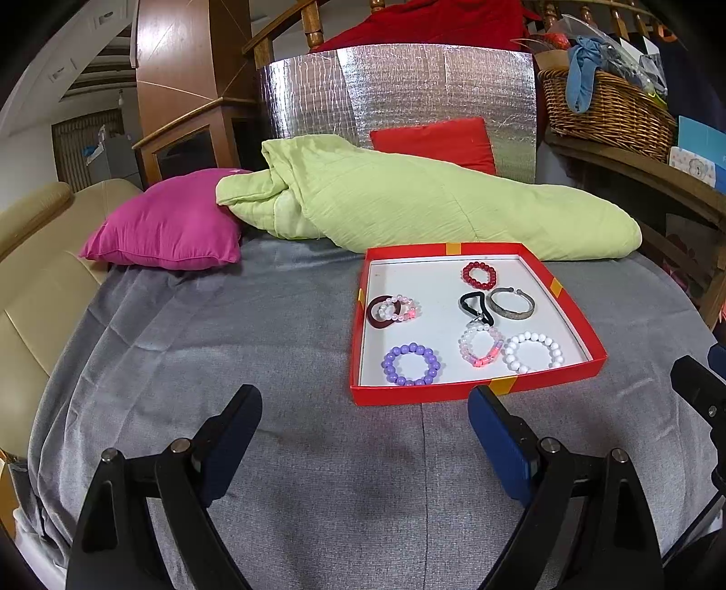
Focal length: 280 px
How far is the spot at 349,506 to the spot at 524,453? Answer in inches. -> about 6.3 inches
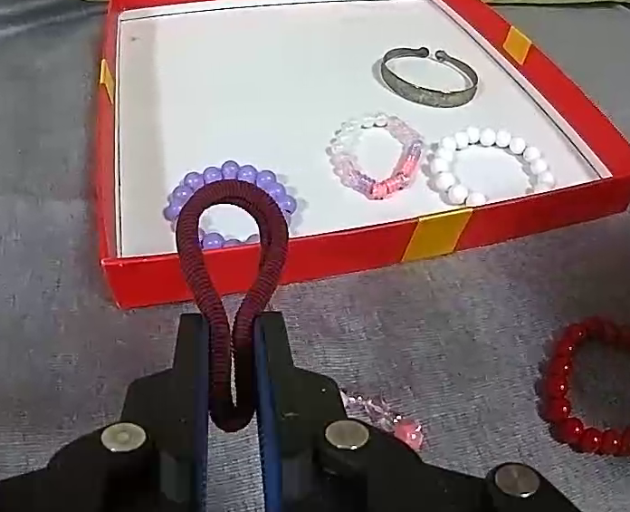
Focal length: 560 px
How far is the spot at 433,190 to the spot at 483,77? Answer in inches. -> about 4.9 inches
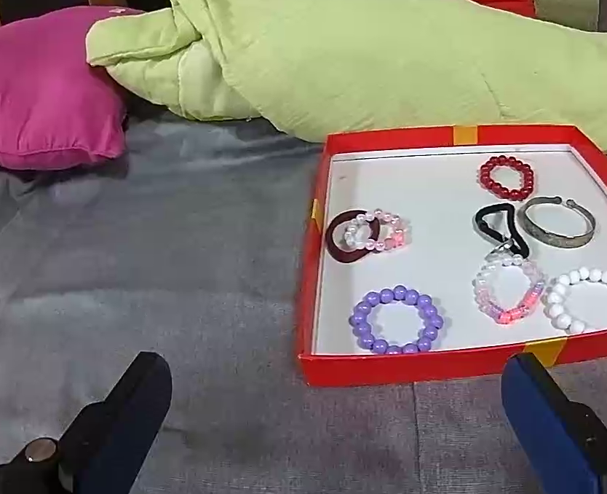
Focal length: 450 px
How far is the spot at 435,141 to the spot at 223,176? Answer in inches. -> about 9.0 inches
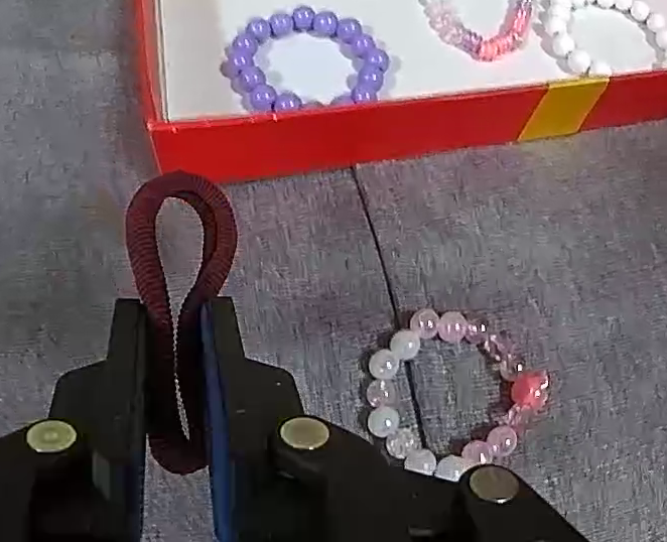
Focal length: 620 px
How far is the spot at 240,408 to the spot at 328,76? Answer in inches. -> about 5.9 inches
